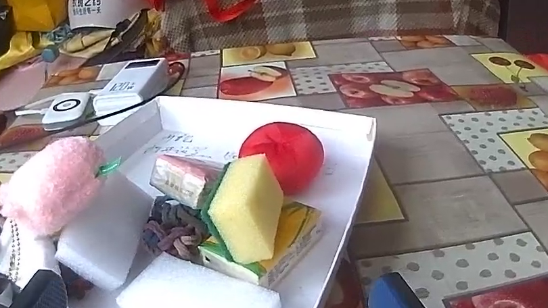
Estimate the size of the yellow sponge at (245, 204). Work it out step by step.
Actual span ~ 6.1 cm
Endpoints: (227, 167), (271, 257)
Span in pixels = sqrt((271 - 227)**2 + (257 - 167)**2) = 100 px
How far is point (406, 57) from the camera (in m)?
0.604
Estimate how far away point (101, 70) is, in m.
0.711
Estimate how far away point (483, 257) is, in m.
0.256
